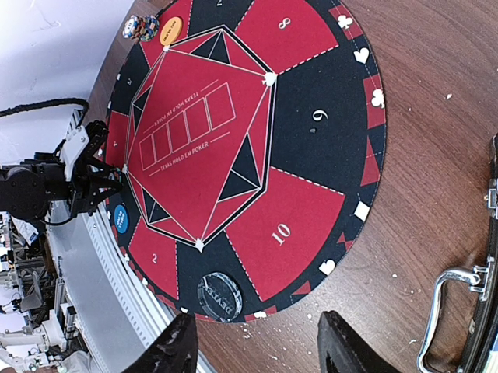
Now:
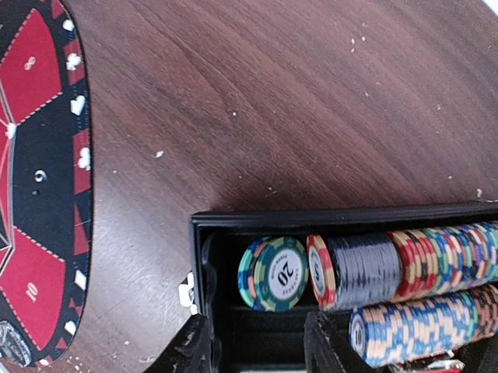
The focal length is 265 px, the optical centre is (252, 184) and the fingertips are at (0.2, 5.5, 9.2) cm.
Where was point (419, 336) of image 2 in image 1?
out of view
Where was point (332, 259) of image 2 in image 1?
out of view
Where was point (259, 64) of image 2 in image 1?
out of view
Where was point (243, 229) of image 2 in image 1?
out of view
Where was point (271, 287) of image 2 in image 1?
out of view
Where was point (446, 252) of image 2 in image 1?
out of view
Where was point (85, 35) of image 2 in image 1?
[349, 2]
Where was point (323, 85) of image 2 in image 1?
out of view
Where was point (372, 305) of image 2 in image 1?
out of view
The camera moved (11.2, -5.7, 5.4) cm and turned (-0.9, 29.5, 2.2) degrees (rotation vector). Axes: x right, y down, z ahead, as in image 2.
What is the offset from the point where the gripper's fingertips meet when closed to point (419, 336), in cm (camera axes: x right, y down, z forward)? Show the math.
Same point in image 1: out of view, so can't triangulate
Depth ≈ 10.7 cm
Right of the camera ≈ 9.0 cm
Down from the camera ≈ 8.2 cm
From the fingertips = (right, down, depth) - fingertips = (9.0, 8.2, 10.7) - (0.2, 5.5, 9.2) = (8.8, 2.7, 1.5) cm
Is that point where the fingertips would close? no
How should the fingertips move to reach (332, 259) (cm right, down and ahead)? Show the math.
Same point in image 1: out of view, so can't triangulate
Depth ≈ 11.9 cm
Right of the camera ≈ 3.8 cm
Down from the camera ≈ 3.6 cm
From the fingertips = (right, down, depth) - fingertips = (3.8, 3.6, 11.9) - (0.2, 5.5, 9.2) = (3.6, -1.9, 2.7) cm
Is that point where the fingertips would close? no
